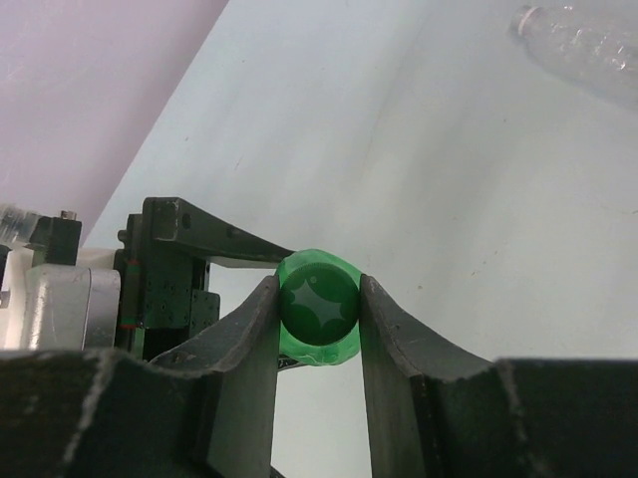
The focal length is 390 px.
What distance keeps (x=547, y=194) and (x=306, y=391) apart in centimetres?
33.5

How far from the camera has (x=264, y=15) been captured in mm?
698

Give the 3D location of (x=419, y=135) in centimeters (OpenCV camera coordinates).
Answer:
(12.0, -13.2, 48.6)

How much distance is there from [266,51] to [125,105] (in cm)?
29.1

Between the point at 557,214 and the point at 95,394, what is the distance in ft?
1.447

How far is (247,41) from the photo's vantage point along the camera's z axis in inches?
27.29

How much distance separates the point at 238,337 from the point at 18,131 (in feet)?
2.369

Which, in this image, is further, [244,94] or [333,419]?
[244,94]

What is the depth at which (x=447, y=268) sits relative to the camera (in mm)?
419

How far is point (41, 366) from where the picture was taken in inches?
1.34

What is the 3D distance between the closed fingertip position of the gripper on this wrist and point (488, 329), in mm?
293

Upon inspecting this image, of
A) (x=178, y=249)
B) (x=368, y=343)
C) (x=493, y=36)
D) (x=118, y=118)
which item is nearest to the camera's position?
(x=368, y=343)

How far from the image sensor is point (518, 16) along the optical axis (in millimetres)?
480

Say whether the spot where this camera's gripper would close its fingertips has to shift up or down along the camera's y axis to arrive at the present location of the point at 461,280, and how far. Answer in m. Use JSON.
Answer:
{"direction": "down", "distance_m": 0.024}

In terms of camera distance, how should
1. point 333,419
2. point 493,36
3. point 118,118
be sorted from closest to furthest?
point 333,419 → point 493,36 → point 118,118

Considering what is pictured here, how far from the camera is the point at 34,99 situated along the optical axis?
61.0cm

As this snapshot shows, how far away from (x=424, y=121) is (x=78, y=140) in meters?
0.591

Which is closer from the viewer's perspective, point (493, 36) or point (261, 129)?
point (493, 36)

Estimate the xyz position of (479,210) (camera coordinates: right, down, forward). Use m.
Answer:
(0.171, -0.034, 0.424)

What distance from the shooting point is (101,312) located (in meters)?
0.126

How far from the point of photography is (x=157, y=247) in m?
0.186

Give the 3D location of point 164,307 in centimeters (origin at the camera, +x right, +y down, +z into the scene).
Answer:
(-7.9, 3.3, 19.4)

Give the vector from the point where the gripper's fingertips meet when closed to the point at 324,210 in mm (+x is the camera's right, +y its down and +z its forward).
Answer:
(3, -57, 358)

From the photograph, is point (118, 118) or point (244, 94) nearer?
point (244, 94)

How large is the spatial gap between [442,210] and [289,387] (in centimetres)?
26.8

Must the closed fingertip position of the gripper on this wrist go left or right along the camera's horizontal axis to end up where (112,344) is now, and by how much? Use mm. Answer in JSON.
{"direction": "left", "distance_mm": 69}

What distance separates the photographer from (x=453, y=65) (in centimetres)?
50.0
